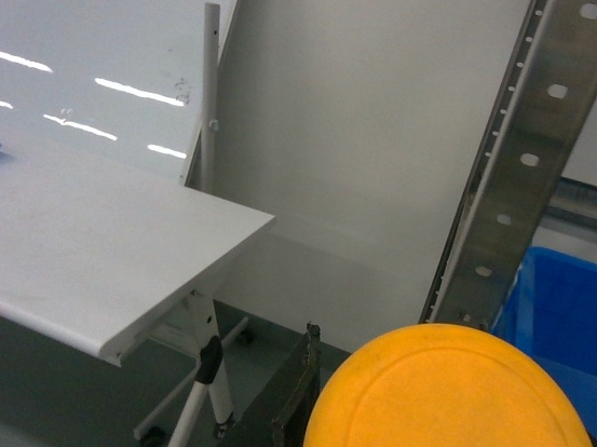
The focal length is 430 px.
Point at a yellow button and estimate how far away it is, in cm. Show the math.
Position in the image: (437, 411)
Opposite edges: (313, 411), (574, 411)
Span in pixels = 574 - 313 = 261 px
Physical span: about 4.1 cm
Depth = focal length * physical span / span in pixels = 430 * 4.1 / 261 = 6.8 cm
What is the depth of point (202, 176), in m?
1.046
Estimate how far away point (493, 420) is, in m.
0.064
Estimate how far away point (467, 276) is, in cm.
37.2
